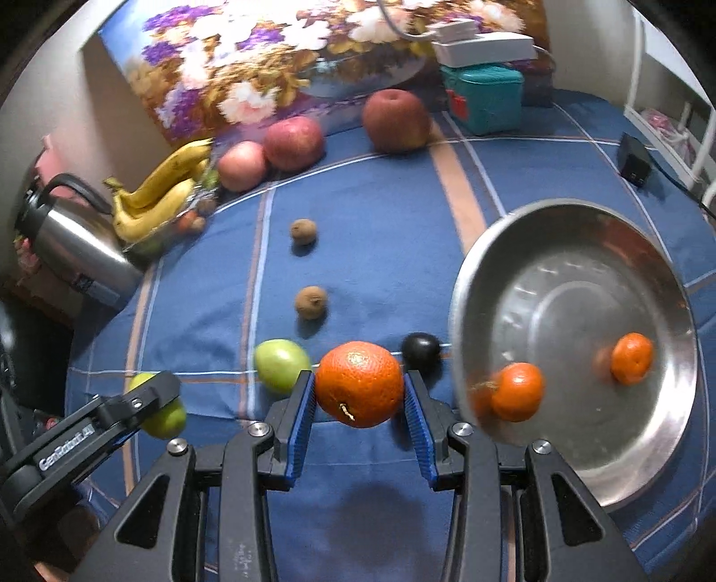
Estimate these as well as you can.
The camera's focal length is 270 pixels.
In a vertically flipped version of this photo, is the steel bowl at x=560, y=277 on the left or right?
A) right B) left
A
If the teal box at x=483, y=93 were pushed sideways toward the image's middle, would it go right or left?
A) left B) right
A
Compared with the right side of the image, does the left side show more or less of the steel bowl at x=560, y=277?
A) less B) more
A
